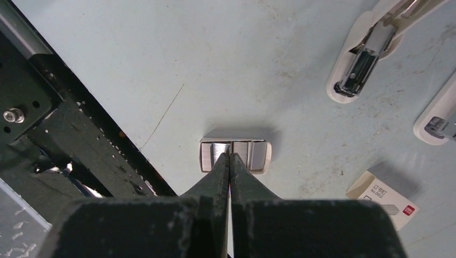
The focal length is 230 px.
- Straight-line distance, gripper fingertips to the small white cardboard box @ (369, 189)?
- 13.7 centimetres.
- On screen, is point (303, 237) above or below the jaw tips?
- Below.
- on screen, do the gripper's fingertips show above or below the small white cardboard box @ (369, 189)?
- Above.
